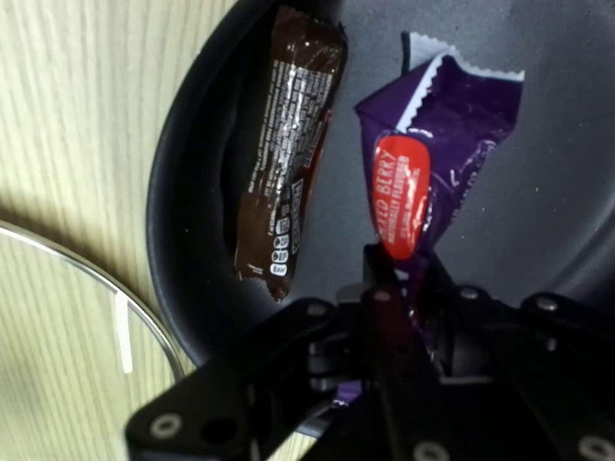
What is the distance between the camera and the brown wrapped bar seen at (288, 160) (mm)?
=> About 199 mm.
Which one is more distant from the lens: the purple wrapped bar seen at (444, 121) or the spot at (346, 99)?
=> The spot at (346, 99).
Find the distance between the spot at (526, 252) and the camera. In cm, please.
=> About 28.0 cm.
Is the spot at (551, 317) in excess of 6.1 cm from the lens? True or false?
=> True.
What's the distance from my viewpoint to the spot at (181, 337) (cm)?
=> About 20.9 cm.
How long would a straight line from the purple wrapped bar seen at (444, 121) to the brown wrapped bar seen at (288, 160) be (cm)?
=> About 8.2 cm.
